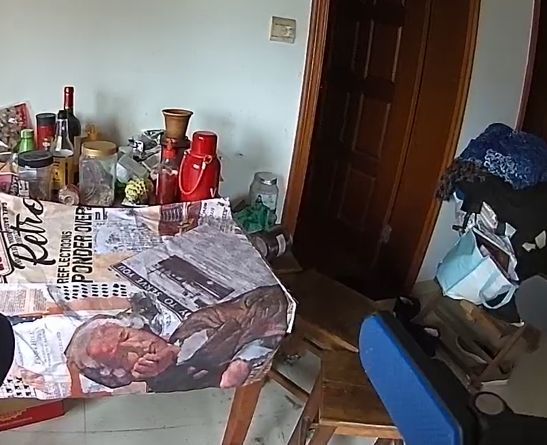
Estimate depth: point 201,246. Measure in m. That's 0.915 m.
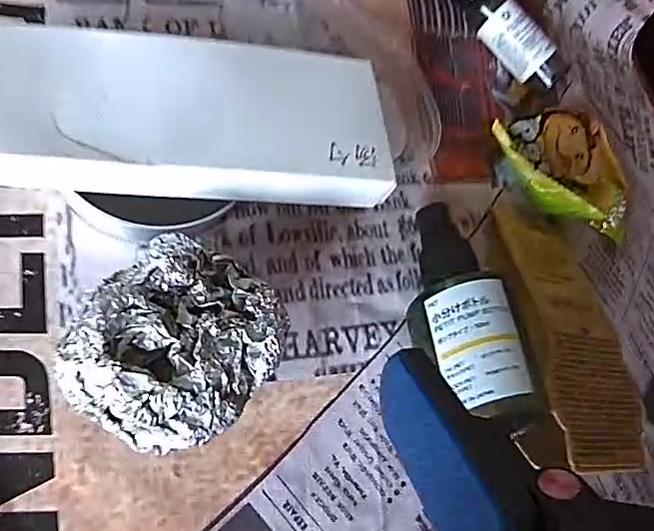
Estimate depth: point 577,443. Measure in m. That's 0.184 m.
